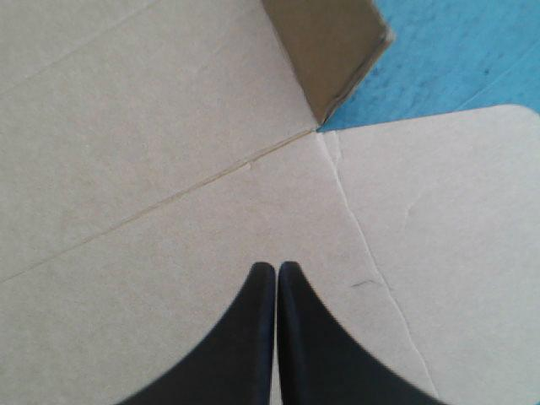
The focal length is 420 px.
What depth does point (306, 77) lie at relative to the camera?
0.205m

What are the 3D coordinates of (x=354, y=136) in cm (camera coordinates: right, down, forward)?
(4.4, -2.4, 21.6)

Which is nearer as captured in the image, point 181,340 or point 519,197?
point 519,197

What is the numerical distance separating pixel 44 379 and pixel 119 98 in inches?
6.66

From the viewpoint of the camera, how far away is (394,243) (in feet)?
0.711

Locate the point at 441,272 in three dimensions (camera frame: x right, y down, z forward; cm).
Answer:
(8.8, 4.6, 21.4)

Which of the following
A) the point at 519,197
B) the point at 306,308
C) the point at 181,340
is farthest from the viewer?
the point at 181,340

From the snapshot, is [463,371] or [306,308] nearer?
[306,308]

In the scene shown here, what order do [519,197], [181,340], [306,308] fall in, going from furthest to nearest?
[181,340]
[519,197]
[306,308]

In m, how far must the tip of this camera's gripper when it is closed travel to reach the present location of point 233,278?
0.110

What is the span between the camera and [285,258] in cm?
22.4

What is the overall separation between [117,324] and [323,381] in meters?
0.204

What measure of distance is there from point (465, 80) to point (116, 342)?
9.21 inches

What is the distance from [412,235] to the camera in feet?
0.706

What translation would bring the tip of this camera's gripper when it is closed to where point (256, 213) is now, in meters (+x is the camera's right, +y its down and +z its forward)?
(-0.008, -0.015, 0.103)

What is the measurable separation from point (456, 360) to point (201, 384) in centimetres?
19.5

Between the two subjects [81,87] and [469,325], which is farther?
[81,87]

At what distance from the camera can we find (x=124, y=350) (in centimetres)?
23.8

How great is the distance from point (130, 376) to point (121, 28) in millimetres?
195

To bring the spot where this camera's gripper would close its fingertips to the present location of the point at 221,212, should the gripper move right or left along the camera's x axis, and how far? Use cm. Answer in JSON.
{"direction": "left", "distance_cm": 2.7}

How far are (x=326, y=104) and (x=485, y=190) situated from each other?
0.091 meters

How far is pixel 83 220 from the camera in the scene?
23.9 cm

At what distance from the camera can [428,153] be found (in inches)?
8.33

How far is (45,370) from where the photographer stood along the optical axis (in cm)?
24.5

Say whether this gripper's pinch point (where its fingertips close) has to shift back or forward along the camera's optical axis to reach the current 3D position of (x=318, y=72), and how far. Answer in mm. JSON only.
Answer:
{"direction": "forward", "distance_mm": 66}

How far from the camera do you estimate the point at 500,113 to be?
206 mm

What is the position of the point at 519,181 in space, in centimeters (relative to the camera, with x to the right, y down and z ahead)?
(12.3, -0.1, 20.7)
